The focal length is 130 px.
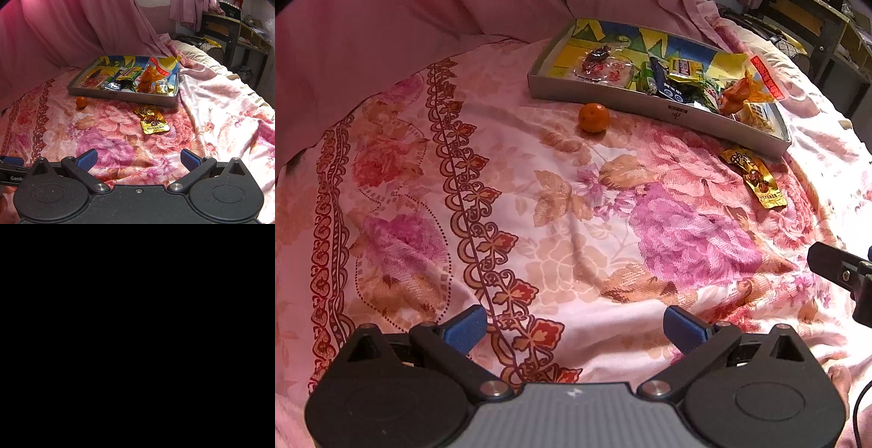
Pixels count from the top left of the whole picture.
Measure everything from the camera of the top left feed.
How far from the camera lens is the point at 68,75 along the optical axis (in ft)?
1.656

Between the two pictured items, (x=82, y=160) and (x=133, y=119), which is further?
(x=133, y=119)

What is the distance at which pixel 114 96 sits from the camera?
0.363 meters

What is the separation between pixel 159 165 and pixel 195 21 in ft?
3.267

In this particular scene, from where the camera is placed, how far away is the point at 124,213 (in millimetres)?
40

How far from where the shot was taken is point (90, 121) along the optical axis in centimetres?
32.5

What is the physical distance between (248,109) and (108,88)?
443 millimetres

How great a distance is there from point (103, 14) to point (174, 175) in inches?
28.24

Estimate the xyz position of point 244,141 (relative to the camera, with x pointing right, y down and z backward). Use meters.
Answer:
(0.268, 0.060, -0.240)

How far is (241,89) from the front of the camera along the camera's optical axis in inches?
13.02

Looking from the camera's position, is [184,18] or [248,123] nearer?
[248,123]

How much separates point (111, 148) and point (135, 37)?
603 mm

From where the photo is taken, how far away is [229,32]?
530mm

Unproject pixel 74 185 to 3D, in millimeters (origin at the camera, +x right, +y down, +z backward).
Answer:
(-33, 34, -52)

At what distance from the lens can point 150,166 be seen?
23.6cm

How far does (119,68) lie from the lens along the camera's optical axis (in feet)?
1.519

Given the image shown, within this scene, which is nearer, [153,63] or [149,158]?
[149,158]
